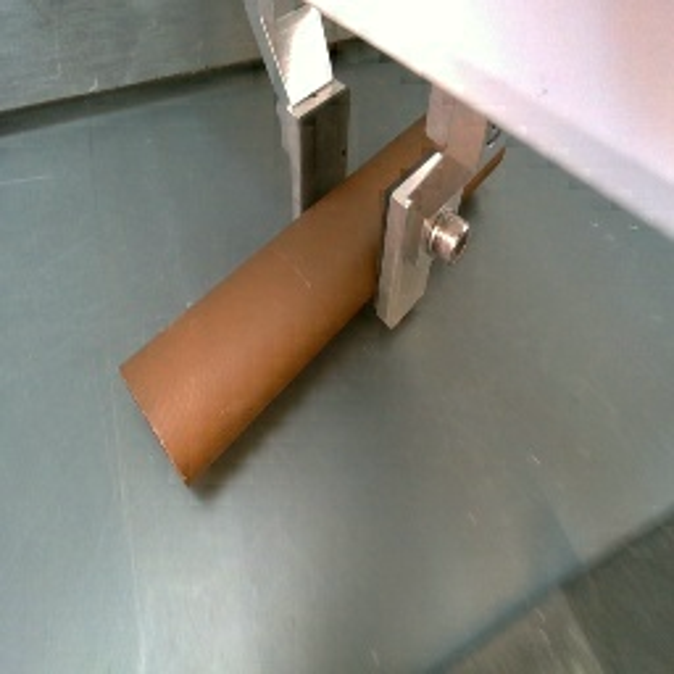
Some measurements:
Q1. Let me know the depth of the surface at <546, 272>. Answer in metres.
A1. 0.159 metres

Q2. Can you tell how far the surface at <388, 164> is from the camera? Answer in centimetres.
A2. 15.9 centimetres

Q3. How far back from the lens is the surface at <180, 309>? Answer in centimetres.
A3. 14.3 centimetres

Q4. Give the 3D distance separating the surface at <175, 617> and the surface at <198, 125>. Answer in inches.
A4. 6.2 inches

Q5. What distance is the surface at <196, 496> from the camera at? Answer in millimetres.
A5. 116 millimetres

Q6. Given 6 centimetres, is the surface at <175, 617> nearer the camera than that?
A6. no

